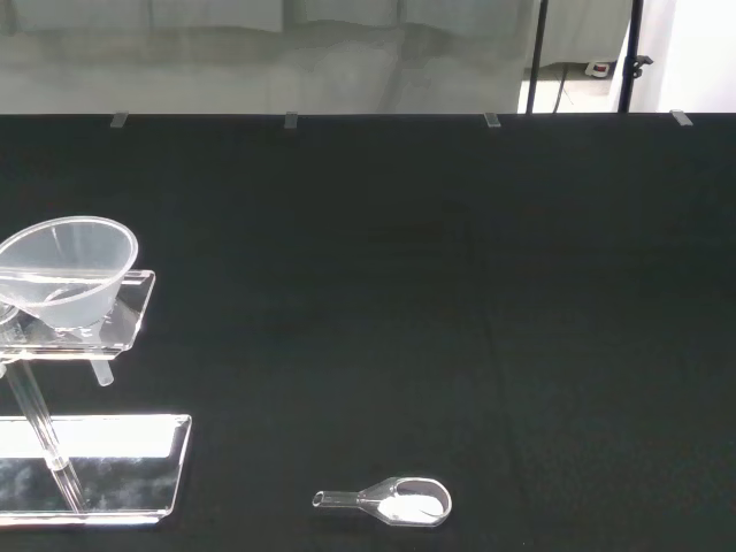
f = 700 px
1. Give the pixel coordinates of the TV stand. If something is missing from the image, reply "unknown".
unknown
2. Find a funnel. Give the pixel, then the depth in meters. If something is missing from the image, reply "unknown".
(64, 270), 0.474 m
